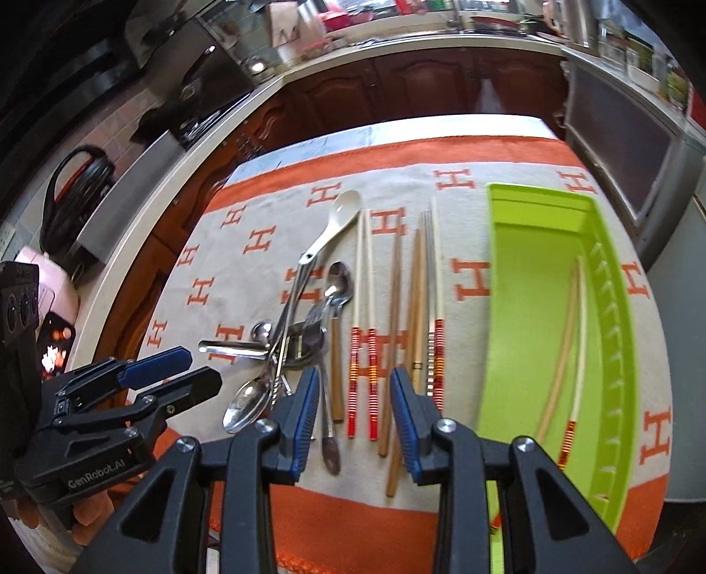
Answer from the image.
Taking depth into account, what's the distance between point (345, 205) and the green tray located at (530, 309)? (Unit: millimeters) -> Around 234 mm
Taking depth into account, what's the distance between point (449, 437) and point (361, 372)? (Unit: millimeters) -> Around 142 mm
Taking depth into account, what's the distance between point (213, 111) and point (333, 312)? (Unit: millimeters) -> Around 1074 mm
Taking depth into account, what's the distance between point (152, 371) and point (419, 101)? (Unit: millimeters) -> Around 1098 mm
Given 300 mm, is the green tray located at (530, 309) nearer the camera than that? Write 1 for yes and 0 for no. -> 1
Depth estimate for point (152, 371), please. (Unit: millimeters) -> Around 146 mm
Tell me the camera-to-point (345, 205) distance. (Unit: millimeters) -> Around 311 mm
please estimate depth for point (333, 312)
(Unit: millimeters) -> Around 246 mm
